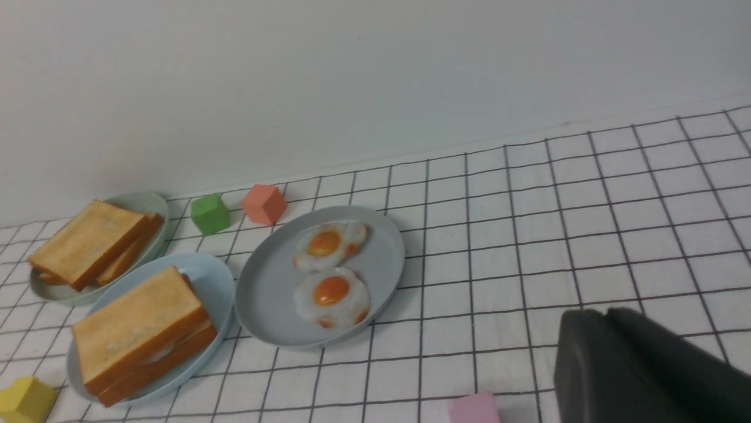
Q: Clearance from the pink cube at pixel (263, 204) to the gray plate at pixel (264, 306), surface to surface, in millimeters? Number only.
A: 37
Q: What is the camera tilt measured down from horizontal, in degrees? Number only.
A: 42
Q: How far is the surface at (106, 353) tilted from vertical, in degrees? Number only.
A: 78
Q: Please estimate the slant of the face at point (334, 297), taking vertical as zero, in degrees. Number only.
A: 80
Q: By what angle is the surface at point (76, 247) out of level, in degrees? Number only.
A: 0
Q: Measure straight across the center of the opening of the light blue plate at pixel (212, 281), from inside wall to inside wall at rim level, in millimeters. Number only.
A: 184
